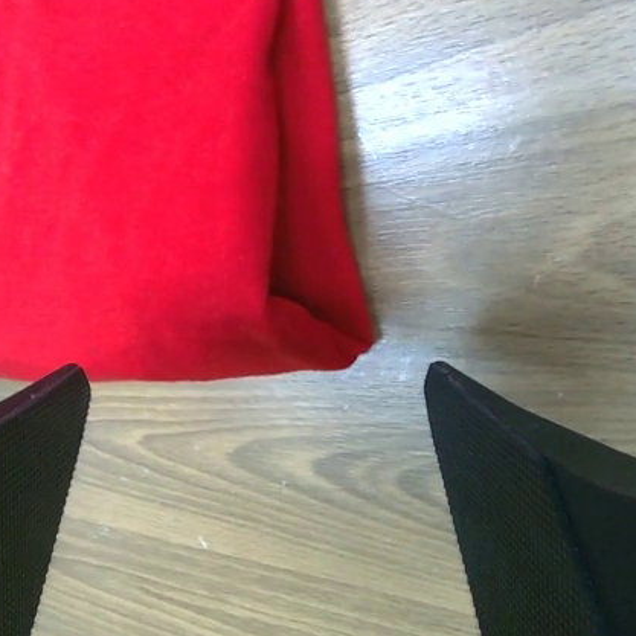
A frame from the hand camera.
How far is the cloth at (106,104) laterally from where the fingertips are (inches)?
The lateral shift required before the jaws line up with the cloth at (106,104) is 1.9 inches to the left.
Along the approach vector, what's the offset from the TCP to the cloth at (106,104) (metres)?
Ignoring sideways offset, the cloth at (106,104) is ahead of the fingertips along the gripper's pointing direction by 0.091 metres.
